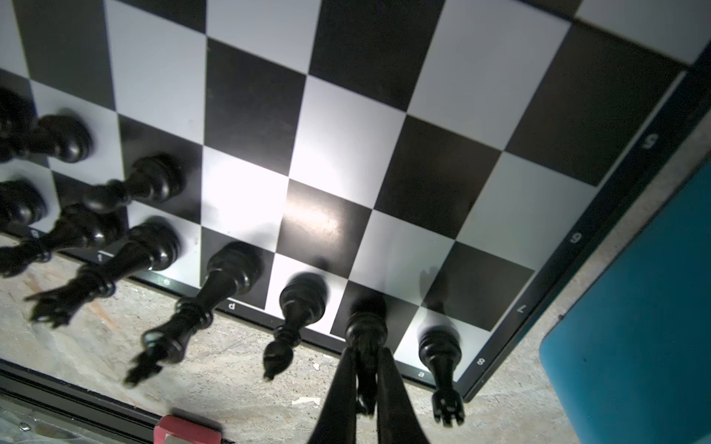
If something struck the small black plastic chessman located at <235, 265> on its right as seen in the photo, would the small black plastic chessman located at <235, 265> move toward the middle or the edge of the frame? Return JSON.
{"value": "the edge"}
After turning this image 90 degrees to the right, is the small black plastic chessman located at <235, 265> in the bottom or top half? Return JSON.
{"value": "top"}
